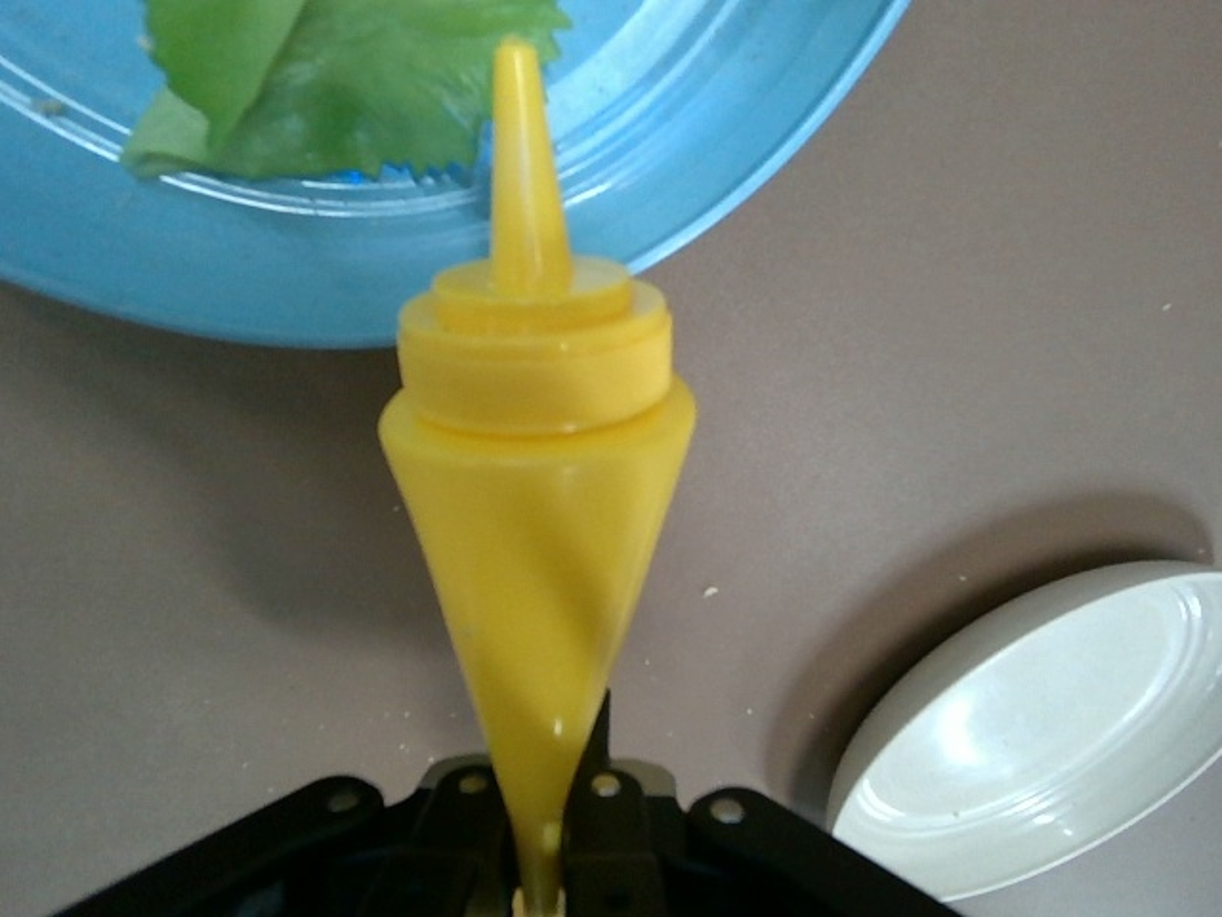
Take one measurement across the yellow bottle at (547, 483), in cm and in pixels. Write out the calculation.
Real size ≈ 3.7 cm
Edges: (380, 436), (663, 517)
Size in pixels = √((663 − 380)² + (517 − 436)²) = 294 px
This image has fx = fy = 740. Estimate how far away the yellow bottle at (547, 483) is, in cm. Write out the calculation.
Distance from the camera = focal length × real size ÷ size in pixels = 740 × 3.7 ÷ 294 = 9.3 cm
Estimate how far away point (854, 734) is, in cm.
29.0
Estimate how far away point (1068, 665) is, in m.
0.295
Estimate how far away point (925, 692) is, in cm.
24.7
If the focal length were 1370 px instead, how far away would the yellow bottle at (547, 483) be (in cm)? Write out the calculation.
Distance from the camera = focal length × real size ÷ size in pixels = 1370 × 3.7 ÷ 294 = 17.2 cm
